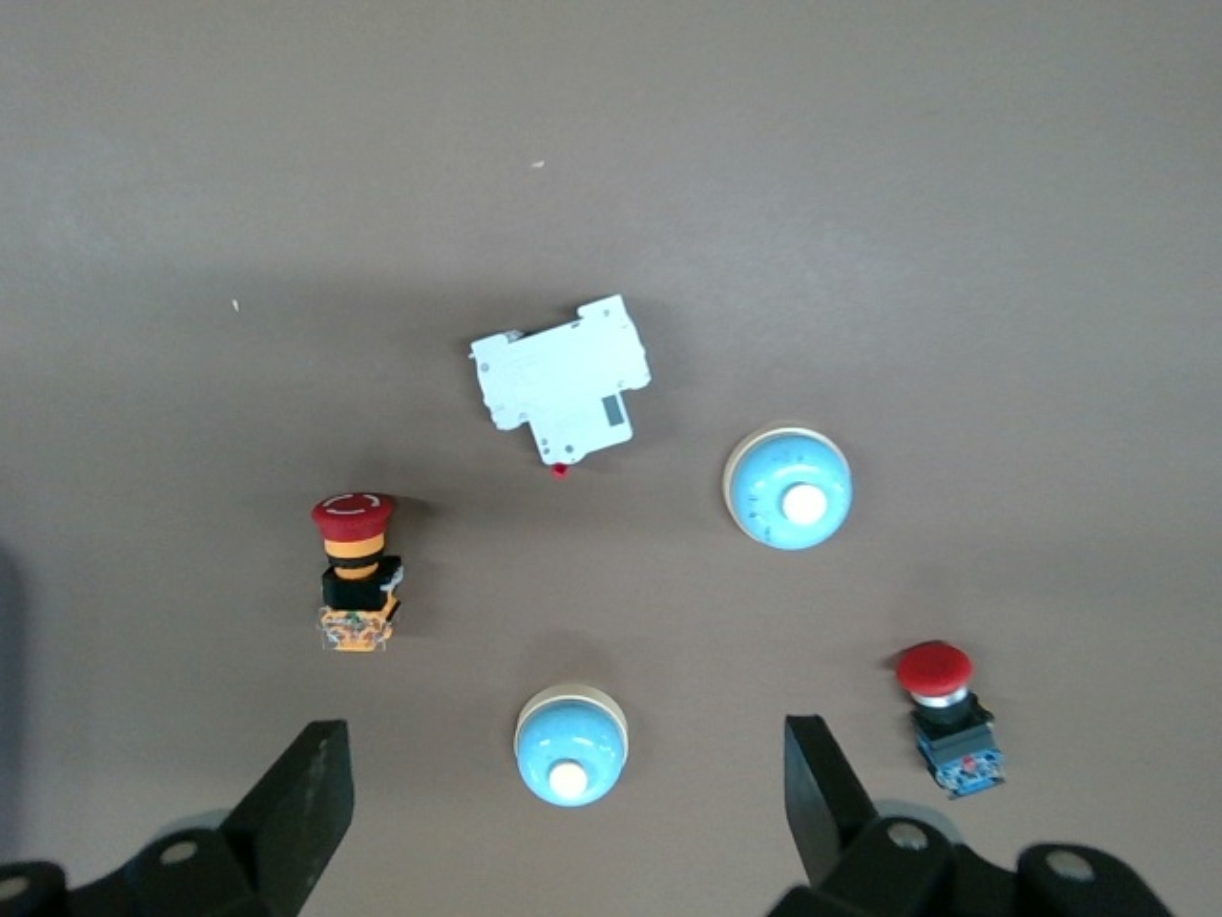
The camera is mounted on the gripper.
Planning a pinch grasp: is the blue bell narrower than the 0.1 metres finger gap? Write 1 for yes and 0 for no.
1
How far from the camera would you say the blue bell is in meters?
0.383 metres.
